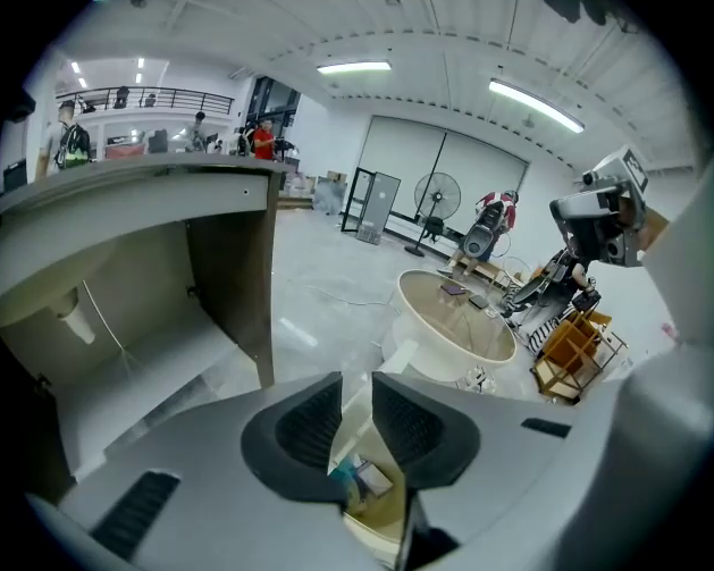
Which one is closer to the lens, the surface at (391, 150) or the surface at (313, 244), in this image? the surface at (313, 244)
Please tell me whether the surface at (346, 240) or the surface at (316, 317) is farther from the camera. the surface at (346, 240)
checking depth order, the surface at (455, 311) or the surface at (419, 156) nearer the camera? the surface at (455, 311)
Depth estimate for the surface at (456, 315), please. 0.73m
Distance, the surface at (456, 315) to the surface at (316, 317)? 0.78m
